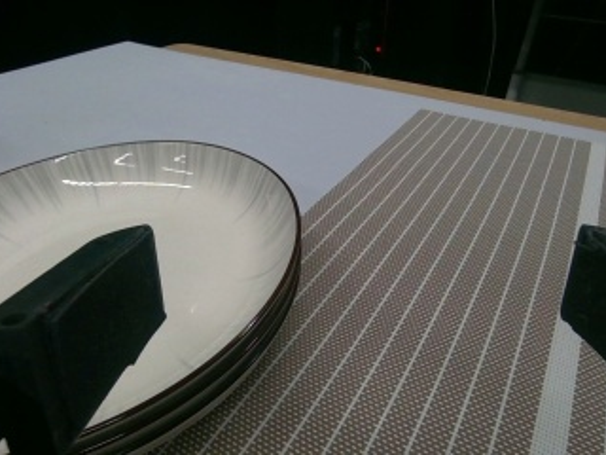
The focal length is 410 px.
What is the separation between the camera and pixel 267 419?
0.516 ft

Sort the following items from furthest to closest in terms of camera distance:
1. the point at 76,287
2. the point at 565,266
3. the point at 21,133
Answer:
the point at 21,133
the point at 565,266
the point at 76,287

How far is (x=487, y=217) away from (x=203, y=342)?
7.20 inches

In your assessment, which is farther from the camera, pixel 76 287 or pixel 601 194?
pixel 601 194

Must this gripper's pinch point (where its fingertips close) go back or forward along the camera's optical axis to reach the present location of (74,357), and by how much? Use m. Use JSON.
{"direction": "back", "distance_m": 0.047}

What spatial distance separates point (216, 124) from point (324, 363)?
274 millimetres

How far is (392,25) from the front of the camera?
1662 millimetres

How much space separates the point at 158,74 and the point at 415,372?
0.471 meters

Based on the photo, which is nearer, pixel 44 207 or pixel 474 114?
pixel 44 207

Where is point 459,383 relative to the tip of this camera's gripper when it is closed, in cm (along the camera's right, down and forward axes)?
(4.8, 5.7, 5.2)

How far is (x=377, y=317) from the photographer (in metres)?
0.194

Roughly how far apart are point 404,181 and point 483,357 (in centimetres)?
14.8

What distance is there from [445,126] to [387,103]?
73 millimetres

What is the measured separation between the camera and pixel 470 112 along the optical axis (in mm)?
386

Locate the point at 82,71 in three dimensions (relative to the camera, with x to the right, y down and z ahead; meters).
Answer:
(-0.273, -0.194, 0.525)

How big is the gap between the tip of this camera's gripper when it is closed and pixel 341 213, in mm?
153

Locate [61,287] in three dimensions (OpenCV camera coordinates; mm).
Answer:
(-37, 9, 66)

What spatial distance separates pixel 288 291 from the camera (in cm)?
15.6

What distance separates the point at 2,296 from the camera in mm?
205

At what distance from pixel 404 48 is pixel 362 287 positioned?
66.92 inches

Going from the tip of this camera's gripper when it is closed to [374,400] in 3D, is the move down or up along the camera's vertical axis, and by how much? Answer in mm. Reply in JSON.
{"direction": "down", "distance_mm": 62}

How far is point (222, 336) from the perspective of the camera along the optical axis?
17.8 centimetres

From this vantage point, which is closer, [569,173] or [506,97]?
[569,173]

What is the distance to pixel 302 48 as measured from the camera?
4.669ft

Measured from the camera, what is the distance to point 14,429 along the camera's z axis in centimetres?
6.0

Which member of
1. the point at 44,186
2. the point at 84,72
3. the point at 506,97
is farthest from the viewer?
the point at 506,97

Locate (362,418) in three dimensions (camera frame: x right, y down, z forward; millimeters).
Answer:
(23, 73, 156)
